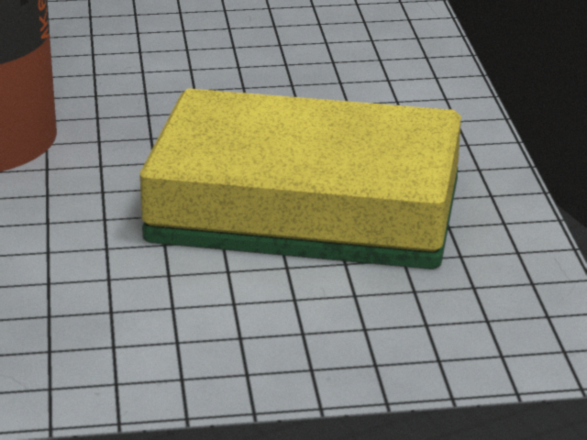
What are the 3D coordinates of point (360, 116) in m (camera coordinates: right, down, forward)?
(0.022, -0.034, 0.568)

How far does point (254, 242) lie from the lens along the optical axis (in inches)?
21.30

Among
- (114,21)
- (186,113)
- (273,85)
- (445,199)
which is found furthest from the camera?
(114,21)

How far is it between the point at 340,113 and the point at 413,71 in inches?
3.82

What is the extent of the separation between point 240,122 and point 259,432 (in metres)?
0.14

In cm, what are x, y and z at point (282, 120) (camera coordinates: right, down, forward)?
(-0.4, -3.3, 56.6)

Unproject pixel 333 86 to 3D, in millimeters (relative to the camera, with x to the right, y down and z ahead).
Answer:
(15, -51, 649)

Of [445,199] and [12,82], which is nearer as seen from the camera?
[445,199]

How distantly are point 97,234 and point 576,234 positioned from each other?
0.15m

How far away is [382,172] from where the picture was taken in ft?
1.76

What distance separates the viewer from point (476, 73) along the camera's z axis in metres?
0.66

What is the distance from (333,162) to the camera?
1.774 ft

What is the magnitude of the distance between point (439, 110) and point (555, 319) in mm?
95

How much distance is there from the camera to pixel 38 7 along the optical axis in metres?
0.58

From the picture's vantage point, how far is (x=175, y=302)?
51.9 centimetres

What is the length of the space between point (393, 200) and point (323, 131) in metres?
0.05

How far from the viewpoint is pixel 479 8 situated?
2773 millimetres

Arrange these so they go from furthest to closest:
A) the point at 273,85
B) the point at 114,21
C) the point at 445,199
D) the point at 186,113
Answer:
the point at 114,21, the point at 273,85, the point at 186,113, the point at 445,199

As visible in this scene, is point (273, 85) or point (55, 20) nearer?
point (273, 85)

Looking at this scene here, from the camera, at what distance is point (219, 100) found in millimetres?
579

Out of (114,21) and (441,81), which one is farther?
(114,21)

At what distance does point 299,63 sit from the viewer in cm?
66.6

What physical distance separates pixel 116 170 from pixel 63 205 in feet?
0.10
